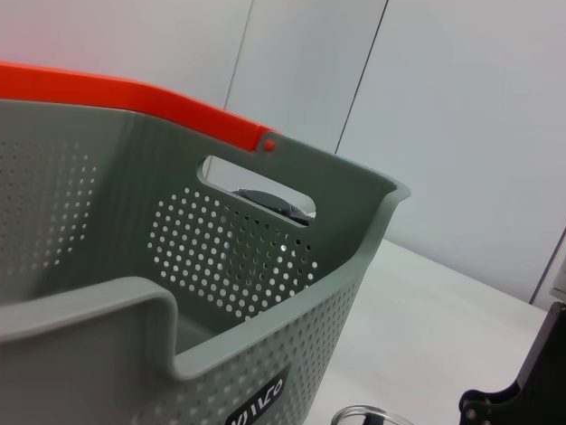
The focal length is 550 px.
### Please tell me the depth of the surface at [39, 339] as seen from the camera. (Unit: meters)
0.114 metres.

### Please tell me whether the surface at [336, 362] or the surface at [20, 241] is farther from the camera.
The surface at [336, 362].

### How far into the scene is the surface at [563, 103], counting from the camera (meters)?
0.825 metres.

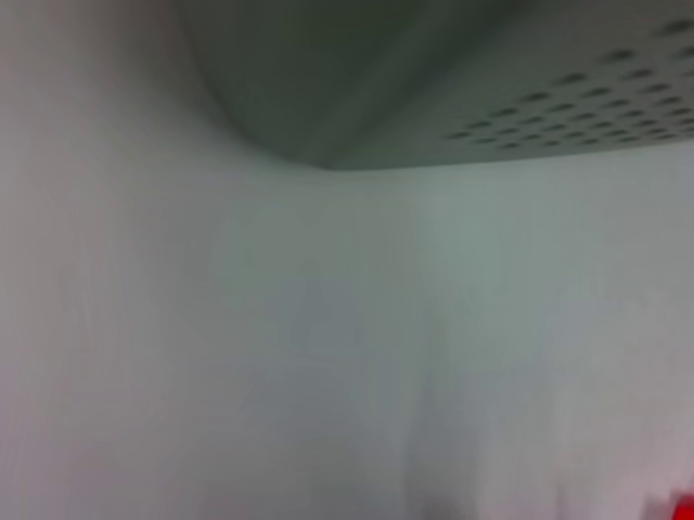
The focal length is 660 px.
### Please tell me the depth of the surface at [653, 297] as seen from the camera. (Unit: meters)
0.202 metres.

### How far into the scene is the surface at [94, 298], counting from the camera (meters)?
0.168 metres.

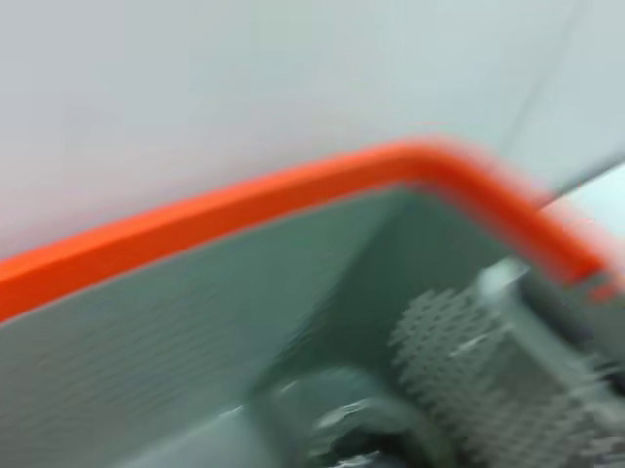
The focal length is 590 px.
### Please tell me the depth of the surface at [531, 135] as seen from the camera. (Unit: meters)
0.562 metres.

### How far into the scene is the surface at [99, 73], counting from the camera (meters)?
0.233 metres.

